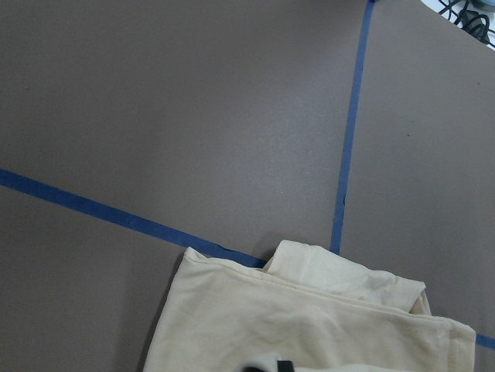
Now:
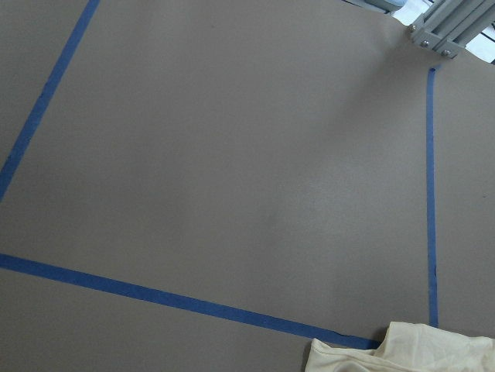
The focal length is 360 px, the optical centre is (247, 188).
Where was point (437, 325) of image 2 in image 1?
[337, 253]
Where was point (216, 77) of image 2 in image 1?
out of view
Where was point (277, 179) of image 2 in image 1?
[174, 74]
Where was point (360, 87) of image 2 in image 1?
[290, 2]
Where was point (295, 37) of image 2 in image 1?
out of view
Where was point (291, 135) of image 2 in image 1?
[201, 32]
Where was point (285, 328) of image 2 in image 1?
[155, 233]
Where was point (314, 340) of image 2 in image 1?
[188, 249]
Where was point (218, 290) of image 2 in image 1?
[77, 179]
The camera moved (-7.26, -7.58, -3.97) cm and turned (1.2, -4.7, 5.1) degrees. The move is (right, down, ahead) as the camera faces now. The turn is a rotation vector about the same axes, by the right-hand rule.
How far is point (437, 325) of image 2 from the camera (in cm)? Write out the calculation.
Same point in image 1: (337, 253)
Lens distortion: small
Corrected for the turn = (337, 253) rotated by (-1.2, 4.7, -5.1) degrees = (375, 253)
Disparity in y = 253 − 325 = -72 px
Pixels from centre = 253 − 188 = 65 px
Depth = (focal length × move down − pixels from centre × move ahead) / disparity = (360 × (-7.58) − 65 × (-3.97)) / (-72) = (-2728.8 − (-258.05)) / (-72) = -2470.75 / (-72) = 34.3 cm
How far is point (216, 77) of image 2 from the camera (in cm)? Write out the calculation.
Same point in image 1: out of view, so can't triangulate
Depth by eye ≈ 36.9 cm
